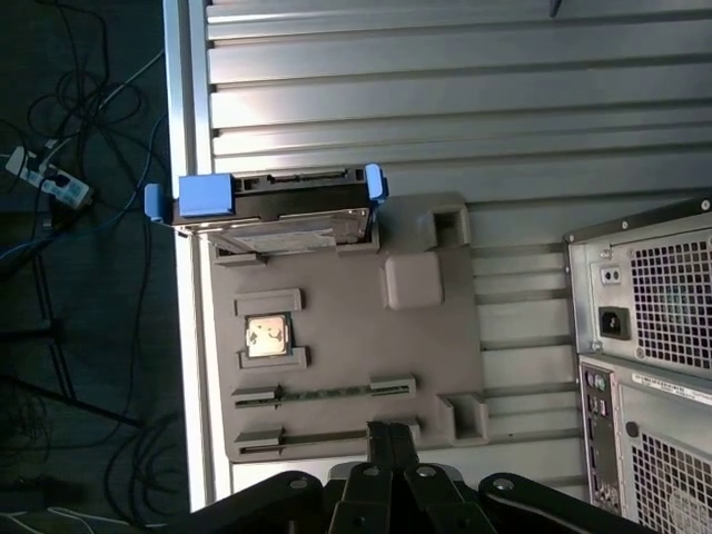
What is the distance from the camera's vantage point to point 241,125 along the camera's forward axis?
1.250 feet

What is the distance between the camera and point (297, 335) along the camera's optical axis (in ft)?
1.20

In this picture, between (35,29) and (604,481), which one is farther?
(35,29)

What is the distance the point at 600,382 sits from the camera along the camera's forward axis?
33.5cm

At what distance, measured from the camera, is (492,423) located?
0.37m

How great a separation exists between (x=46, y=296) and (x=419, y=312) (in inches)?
47.47

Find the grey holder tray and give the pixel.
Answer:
(335,350)

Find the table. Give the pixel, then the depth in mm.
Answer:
(445, 67), 386 mm

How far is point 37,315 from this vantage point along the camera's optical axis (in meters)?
1.18

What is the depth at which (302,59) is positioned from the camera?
1.260 feet

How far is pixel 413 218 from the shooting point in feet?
1.22

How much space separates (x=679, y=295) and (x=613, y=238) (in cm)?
7.2

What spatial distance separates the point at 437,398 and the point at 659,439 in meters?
0.15

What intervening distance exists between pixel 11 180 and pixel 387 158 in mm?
1274

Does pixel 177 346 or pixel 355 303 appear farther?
pixel 177 346

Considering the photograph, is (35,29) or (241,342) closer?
(241,342)

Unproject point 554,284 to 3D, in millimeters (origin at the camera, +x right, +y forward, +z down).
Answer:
(171, 378, 10)

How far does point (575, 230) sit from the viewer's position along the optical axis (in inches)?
14.03

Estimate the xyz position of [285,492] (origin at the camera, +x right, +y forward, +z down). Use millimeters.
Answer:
(-16, 100, 50)

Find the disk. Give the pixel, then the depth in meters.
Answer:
[273,213], 0.221 meters
